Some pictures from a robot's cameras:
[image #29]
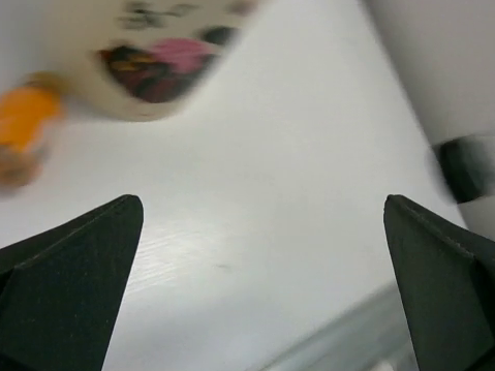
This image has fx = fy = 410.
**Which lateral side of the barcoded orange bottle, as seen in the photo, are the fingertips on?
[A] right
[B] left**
A

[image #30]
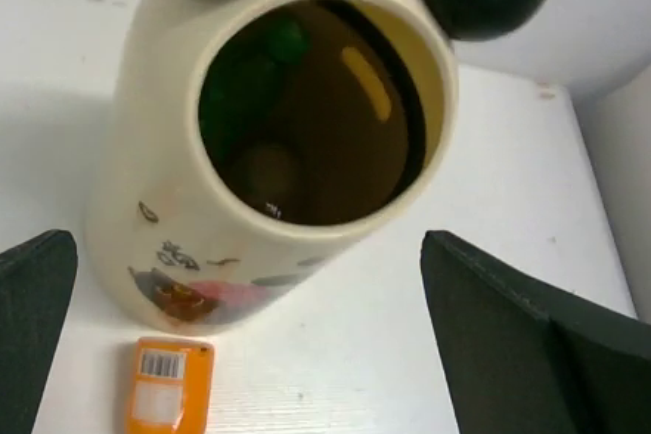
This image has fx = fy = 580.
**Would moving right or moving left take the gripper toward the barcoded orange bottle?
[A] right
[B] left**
B

